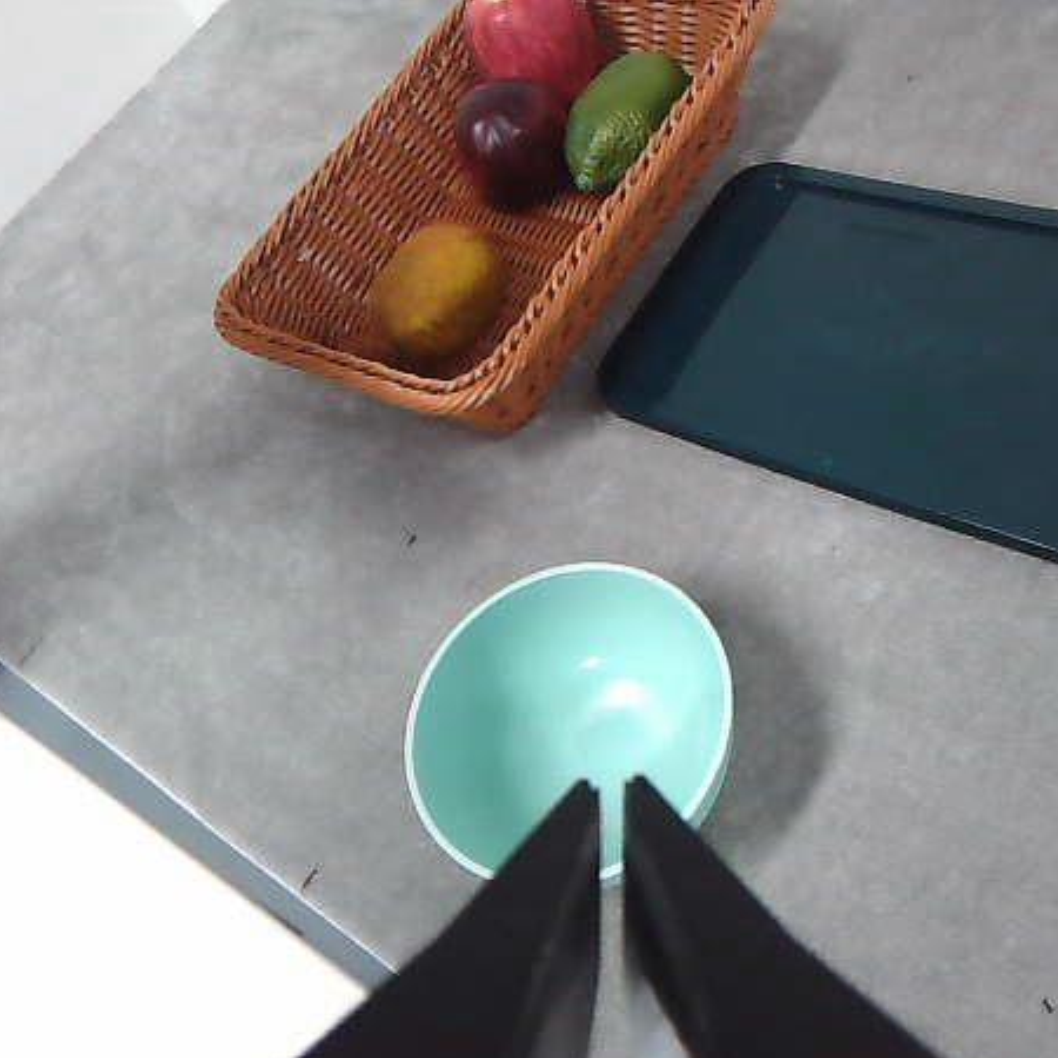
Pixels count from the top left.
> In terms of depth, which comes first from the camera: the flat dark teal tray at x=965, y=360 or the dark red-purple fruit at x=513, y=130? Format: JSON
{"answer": "flat dark teal tray"}
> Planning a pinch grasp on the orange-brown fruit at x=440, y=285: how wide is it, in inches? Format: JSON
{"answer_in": 2.7}
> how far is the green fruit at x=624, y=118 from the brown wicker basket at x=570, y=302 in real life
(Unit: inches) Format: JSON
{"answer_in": 4.4}
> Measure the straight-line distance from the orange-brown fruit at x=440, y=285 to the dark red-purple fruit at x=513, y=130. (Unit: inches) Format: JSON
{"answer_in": 4.0}
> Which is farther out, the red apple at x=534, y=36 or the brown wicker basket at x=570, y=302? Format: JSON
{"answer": "red apple"}
